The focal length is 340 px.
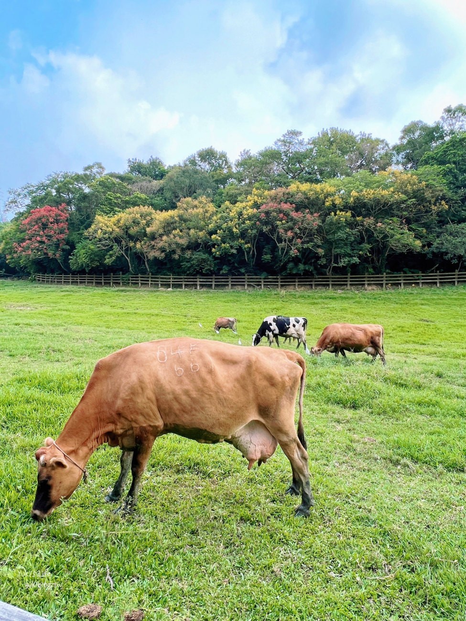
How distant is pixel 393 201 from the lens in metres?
28.5

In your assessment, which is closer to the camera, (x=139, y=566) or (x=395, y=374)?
(x=139, y=566)

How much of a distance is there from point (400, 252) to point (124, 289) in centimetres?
2633

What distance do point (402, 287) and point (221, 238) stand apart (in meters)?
16.5

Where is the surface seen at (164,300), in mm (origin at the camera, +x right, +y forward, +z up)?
(-5272, 26094, 756)

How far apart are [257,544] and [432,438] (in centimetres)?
336

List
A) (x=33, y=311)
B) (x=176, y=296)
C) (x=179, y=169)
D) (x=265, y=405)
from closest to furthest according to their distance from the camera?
(x=265, y=405) < (x=33, y=311) < (x=176, y=296) < (x=179, y=169)

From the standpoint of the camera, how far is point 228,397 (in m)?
3.33

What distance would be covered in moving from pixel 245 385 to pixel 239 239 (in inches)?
1136

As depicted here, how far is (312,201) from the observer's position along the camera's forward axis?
3039cm

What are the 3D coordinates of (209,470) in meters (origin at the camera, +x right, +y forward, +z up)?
(-0.29, 4.12, -1.95)

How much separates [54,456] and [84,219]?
45.3m

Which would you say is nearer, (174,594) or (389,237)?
(174,594)

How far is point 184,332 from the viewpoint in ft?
50.5

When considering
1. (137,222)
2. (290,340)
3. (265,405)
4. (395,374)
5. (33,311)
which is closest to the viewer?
(265,405)

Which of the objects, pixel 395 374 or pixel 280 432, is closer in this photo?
pixel 280 432

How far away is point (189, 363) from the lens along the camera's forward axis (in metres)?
3.41

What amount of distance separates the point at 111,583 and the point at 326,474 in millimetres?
2614

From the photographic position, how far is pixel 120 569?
2.66 metres

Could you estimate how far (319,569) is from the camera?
8.96 feet

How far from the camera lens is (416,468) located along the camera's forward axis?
14.1ft

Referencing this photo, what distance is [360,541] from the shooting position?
301 cm

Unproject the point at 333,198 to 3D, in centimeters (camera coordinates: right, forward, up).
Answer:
(871, 2922, 968)
